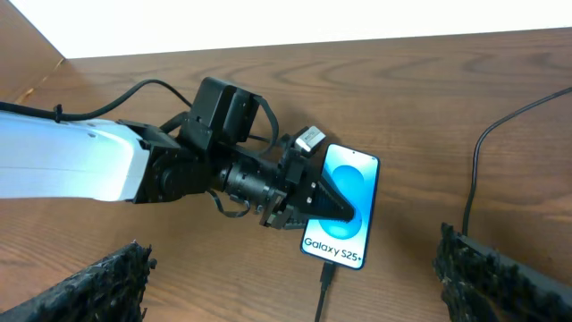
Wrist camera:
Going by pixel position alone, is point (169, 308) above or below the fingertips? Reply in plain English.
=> In the frame, point (169, 308) is below the fingertips.
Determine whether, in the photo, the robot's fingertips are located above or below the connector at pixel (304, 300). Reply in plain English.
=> The robot's fingertips appear above the connector at pixel (304, 300) in the photo.
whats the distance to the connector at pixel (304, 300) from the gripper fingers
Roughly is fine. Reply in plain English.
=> Measured from the fingertips, the connector at pixel (304, 300) is 264 millimetres away.
